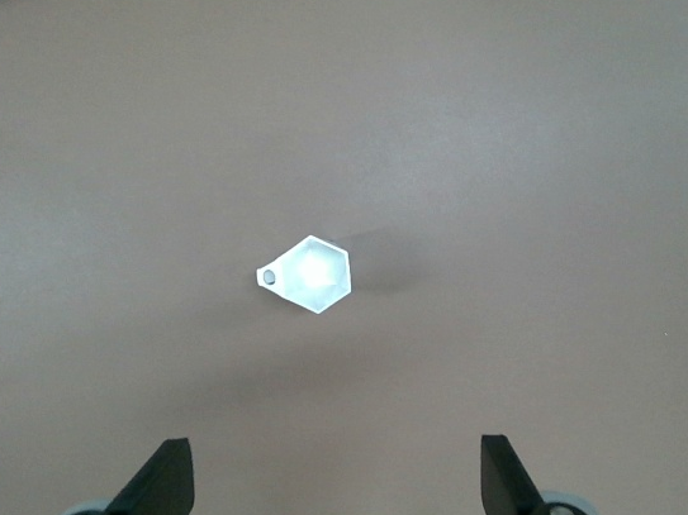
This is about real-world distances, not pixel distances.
* **range the spot at 216,208 to the spot at 620,497:** 665 millimeters
* **est. distance the spot at 536,98 to the spot at 525,235:** 172 millimeters
* **sensor-to-spot at 525,235 distance:** 614 millimeters
* **spatial distance the spot at 464,421 to the spot at 127,375:** 460 millimeters
* **distance camera to the spot at 23,195:** 664 millimeters
